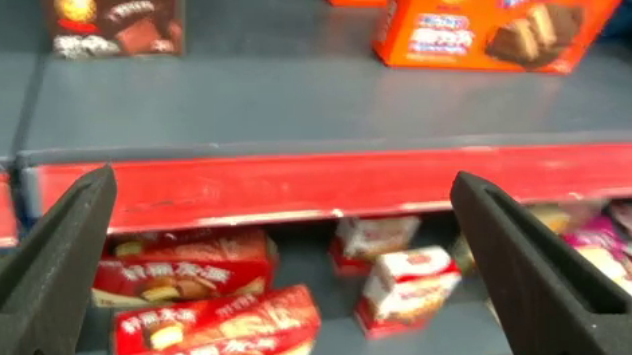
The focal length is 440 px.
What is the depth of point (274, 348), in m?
0.524
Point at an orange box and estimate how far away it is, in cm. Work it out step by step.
Position in the image: (491, 12)
Edge pixels: (385, 14), (611, 14)
Span in pixels = 611 - 385 = 226 px
Physical span ~ 17.7 cm
Depth = focal length * physical span / span in pixels = 440 * 17.7 / 226 = 34.5 cm
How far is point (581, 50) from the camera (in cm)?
35.7
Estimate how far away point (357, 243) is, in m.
0.631
